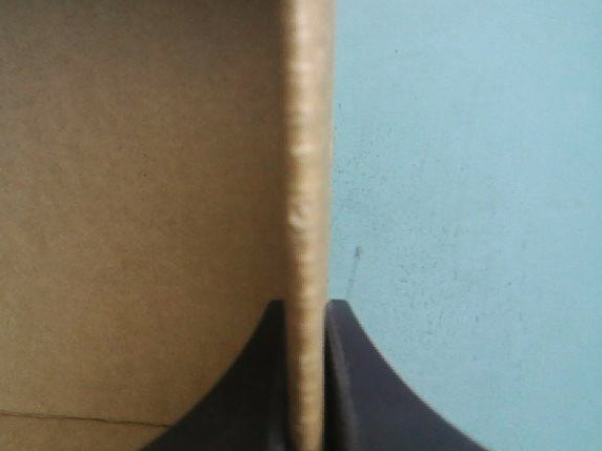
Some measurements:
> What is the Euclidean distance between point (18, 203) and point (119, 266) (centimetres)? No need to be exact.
about 4 cm
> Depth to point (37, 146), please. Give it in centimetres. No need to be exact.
about 17 cm
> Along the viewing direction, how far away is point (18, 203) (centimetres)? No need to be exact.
about 17 cm
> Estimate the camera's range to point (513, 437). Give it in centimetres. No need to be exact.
about 42 cm
